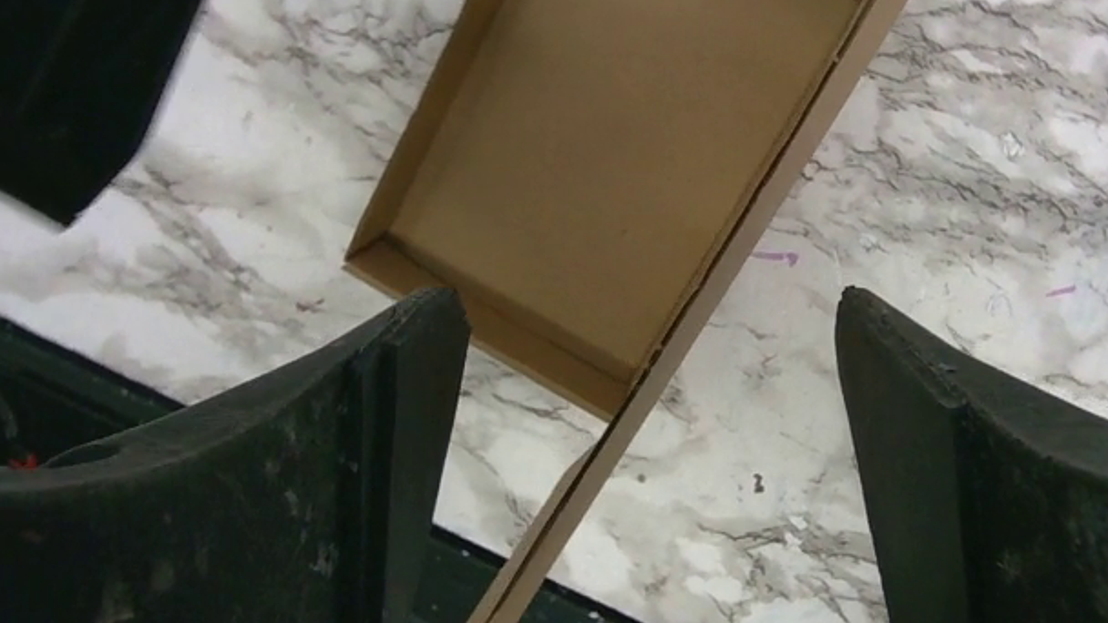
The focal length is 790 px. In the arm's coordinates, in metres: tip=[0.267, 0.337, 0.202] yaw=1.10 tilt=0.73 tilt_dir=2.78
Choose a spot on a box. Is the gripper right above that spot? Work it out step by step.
Box: pixel (667, 35)
Spot straight below the gripper: (708, 183)
Offset right in the picture ≈ -0.017 m
Offset up in the picture ≈ 0.061 m
Picture right, in the arm's axes = (cos(yaw), sin(yaw)) = (cos(1.10), sin(1.10)) = (0.454, 0.891)
Picture up, in the arm's axes = (-sin(yaw), cos(yaw)) = (-0.891, 0.454)
Move = offset right · picture right + offset up · picture up = -0.017 · (0.454, 0.891) + 0.061 · (-0.891, 0.454) = (-0.062, 0.013) m
Target = tip + move = (0.267, 0.337) + (-0.062, 0.013) = (0.205, 0.350) m
Distance to move = √((-0.062)² + 0.013²) = 0.063 m
Lined up (within 0.02 m)? 0.063 ≥ 0.02, so no
